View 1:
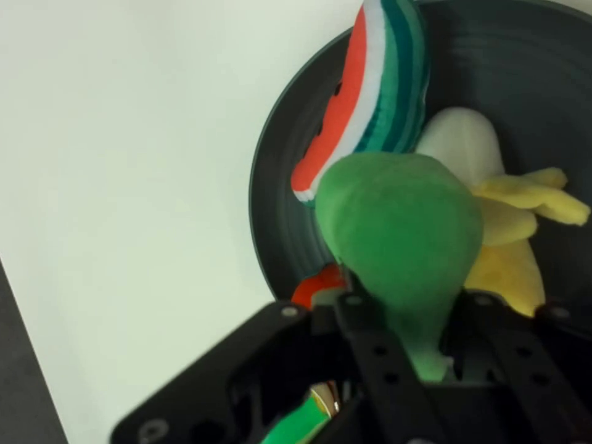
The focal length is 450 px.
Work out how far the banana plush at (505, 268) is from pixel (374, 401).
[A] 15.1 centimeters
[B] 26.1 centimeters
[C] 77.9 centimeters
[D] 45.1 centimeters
[A] 15.1 centimeters
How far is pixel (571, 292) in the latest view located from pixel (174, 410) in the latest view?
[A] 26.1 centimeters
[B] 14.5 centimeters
[A] 26.1 centimeters
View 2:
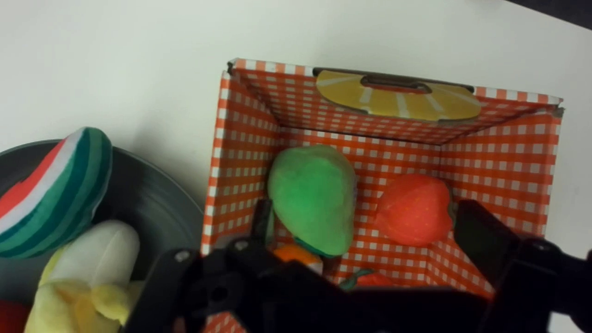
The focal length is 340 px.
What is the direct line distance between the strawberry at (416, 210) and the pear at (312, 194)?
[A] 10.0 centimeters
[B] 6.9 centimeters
[B] 6.9 centimeters
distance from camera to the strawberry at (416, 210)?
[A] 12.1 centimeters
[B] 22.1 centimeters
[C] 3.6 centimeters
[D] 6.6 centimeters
[B] 22.1 centimeters
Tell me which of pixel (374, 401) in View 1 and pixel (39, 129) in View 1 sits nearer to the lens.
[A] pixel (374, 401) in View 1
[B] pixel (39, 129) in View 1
[A] pixel (374, 401) in View 1
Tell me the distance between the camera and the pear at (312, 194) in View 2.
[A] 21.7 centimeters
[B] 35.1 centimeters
[A] 21.7 centimeters
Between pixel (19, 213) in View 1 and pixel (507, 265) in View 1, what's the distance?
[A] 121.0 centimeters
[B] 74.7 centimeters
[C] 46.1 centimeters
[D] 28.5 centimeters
[C] 46.1 centimeters
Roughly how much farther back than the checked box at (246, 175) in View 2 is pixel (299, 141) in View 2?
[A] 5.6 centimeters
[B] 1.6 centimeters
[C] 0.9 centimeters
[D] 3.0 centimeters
[A] 5.6 centimeters
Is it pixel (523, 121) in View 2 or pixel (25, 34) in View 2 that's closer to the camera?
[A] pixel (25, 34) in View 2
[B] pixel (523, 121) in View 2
[B] pixel (523, 121) in View 2
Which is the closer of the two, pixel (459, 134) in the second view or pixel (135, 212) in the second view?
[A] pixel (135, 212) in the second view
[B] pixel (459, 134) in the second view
[B] pixel (459, 134) in the second view
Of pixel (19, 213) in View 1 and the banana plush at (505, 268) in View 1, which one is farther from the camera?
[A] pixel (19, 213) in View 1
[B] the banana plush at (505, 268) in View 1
[A] pixel (19, 213) in View 1
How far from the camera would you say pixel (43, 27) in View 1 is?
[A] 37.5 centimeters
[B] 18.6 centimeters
[A] 37.5 centimeters
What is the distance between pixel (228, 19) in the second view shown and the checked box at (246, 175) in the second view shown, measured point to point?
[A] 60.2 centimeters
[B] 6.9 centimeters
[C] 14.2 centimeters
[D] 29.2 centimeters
[C] 14.2 centimeters
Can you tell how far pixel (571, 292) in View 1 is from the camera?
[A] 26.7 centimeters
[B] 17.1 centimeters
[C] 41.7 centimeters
[A] 26.7 centimeters
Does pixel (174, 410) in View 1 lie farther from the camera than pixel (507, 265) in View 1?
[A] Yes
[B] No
[B] No
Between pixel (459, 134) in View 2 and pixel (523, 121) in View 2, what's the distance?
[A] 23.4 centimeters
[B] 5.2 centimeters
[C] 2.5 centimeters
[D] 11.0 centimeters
[B] 5.2 centimeters
